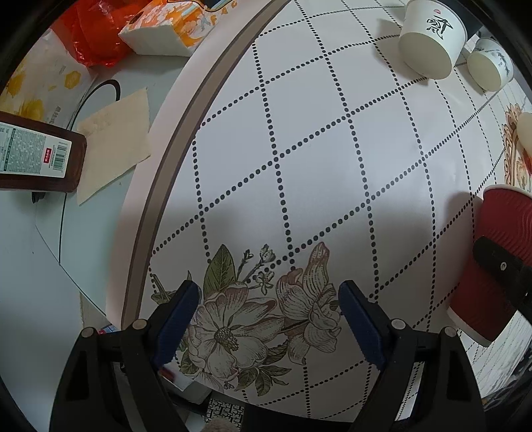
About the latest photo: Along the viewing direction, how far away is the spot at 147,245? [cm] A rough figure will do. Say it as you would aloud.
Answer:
Fifteen centimetres
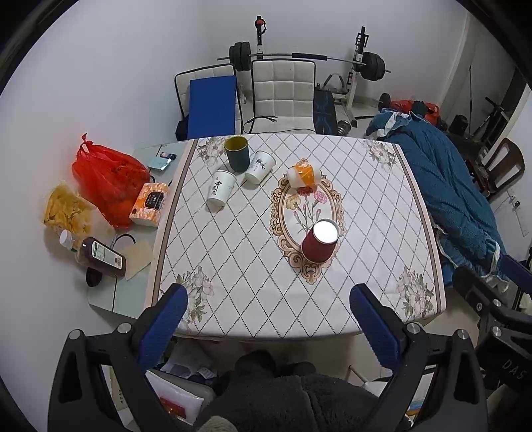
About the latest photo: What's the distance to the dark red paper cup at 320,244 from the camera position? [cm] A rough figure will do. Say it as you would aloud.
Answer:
Forty-three centimetres
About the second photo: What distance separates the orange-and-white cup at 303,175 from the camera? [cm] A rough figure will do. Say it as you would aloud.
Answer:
Fifty-six centimetres
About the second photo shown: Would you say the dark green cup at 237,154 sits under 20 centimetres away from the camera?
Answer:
No
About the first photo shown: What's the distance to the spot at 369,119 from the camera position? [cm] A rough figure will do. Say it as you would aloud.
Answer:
Twelve centimetres
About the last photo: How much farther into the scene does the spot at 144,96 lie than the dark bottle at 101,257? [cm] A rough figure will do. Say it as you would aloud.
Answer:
Thirty-four centimetres
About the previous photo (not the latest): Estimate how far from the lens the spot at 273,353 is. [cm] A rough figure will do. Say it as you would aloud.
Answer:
Fourteen centimetres
